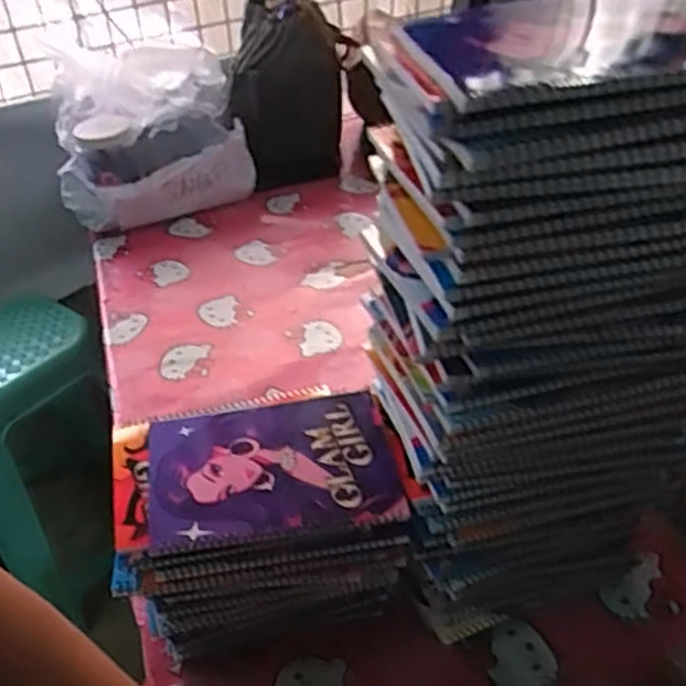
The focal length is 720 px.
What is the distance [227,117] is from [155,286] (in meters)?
0.442

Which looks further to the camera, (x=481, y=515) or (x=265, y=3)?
(x=265, y=3)

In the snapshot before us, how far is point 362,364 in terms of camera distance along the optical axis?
0.944 meters

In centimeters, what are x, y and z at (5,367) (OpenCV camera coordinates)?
(-58.4, 4.8, 119.3)

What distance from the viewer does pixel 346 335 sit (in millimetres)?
1003

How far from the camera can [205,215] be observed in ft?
4.263

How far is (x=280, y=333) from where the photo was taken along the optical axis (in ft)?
3.339

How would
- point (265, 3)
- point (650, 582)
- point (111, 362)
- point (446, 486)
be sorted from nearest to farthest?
point (446, 486) → point (650, 582) → point (111, 362) → point (265, 3)

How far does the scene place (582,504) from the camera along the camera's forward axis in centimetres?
58.3

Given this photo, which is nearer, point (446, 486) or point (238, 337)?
point (446, 486)

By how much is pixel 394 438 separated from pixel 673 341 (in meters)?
0.217

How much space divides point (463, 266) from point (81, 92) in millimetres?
1065

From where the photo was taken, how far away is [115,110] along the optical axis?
1276 millimetres

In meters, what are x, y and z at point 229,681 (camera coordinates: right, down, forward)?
(-0.100, 0.300, 0.581)

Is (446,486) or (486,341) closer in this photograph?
(486,341)

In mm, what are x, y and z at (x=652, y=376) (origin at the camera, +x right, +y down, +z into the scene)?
(200, 28, 497)

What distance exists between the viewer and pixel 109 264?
1.174m

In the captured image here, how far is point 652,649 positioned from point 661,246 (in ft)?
1.286

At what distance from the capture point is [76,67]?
1.252 m

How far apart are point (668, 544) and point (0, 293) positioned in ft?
4.027

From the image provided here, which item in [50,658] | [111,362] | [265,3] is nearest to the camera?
[50,658]

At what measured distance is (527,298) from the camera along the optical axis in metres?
0.449

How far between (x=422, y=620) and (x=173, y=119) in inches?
38.91
